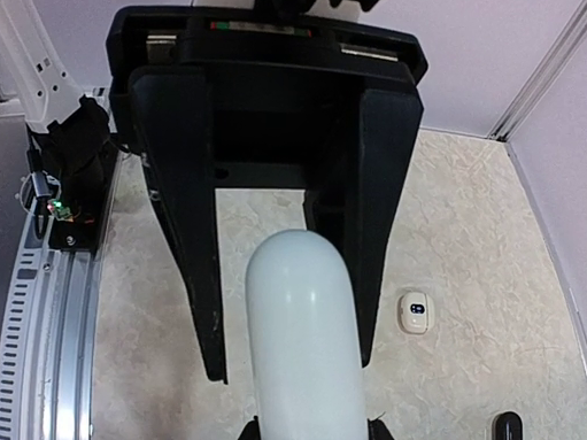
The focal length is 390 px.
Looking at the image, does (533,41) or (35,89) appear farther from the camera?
(533,41)

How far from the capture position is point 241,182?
15.0 cm

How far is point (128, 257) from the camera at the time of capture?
46.0cm

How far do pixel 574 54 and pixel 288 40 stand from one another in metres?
0.718

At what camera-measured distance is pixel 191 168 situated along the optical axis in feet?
0.302

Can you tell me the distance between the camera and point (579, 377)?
46.5 centimetres

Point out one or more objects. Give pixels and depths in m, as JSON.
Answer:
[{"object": "small black case", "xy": [507, 435], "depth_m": 0.388}]

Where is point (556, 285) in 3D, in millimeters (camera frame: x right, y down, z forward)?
(444, 107, 552)

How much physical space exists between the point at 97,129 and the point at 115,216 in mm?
130

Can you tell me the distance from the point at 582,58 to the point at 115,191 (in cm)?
80.1

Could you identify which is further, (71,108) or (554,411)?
(554,411)

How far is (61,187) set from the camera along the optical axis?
0.421 m

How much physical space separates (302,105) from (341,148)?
18 millimetres

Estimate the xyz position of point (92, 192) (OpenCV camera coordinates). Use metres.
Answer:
(-0.261, -0.038, 0.465)

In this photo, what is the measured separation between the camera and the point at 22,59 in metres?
0.297

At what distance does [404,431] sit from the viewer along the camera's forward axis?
39.8 centimetres

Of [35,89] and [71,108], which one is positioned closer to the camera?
[35,89]

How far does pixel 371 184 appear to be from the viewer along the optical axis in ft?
0.339
